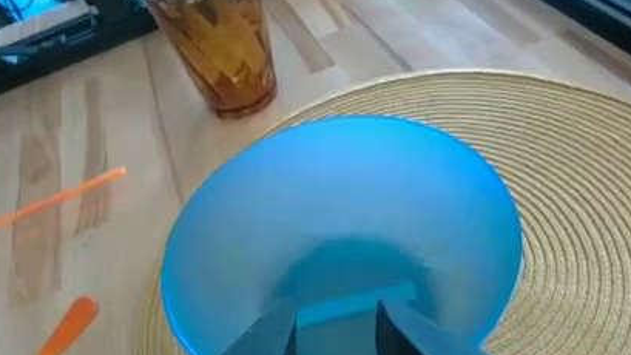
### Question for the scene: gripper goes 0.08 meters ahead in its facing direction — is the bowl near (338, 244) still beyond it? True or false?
true

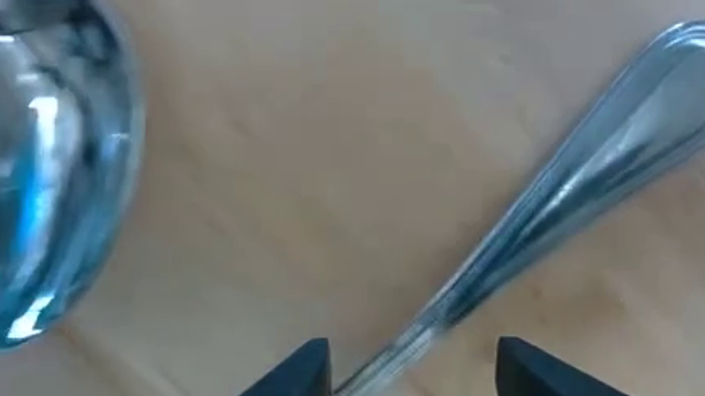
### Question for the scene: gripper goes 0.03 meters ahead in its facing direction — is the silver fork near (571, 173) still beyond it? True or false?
false

